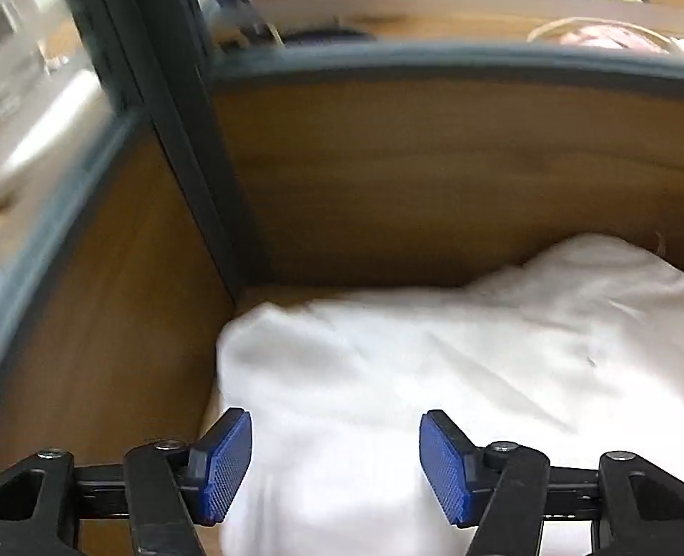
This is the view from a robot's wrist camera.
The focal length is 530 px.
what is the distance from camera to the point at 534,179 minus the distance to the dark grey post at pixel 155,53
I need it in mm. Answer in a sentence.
Relative to the dark grey post at pixel 155,53, the point at 534,179 is further back by 49 mm.
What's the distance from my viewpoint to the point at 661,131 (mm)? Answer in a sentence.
Along the camera's viewing axis, the point at 661,131 is 218 mm out.
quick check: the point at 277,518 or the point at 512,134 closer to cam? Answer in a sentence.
Of the point at 277,518 and the point at 512,134, nearest the camera position is the point at 277,518.
